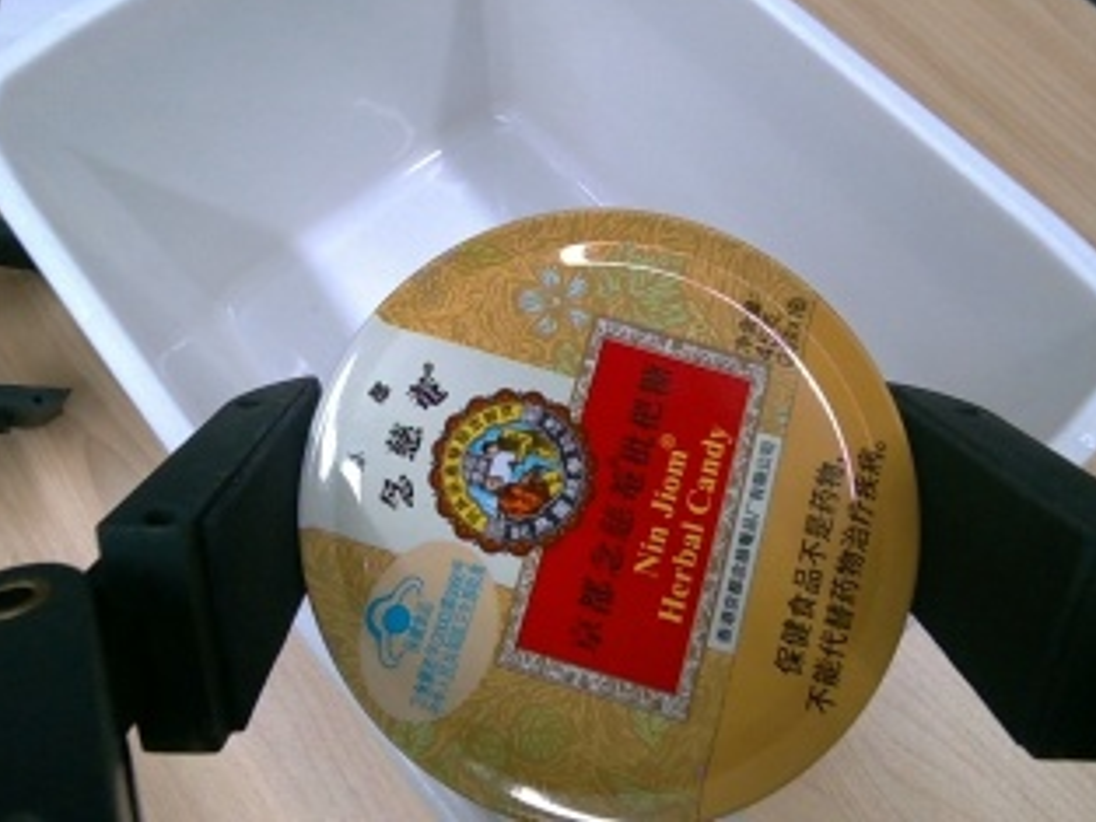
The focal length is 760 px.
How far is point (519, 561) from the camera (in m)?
0.083
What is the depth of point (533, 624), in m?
0.082
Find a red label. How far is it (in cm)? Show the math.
Position in the image: (611, 620)
Opposite edges: (599, 669), (689, 360)
Span in the image = sqrt((689 - 599)^2 + (669 - 360)^2) = 322 px
Actual span ≈ 3.5 cm
Depth = focal length * actual span / span in the image = 760 * 3.5 / 322 = 8.3 cm
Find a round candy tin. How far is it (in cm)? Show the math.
Position in the image: (611, 487)
Opposite edges: (302, 514), (915, 514)
Span in the image = 915 - 302 = 613 px
Actual span ≈ 6.8 cm
Depth = focal length * actual span / span in the image = 760 * 6.8 / 613 = 8.4 cm
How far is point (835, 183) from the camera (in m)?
0.206
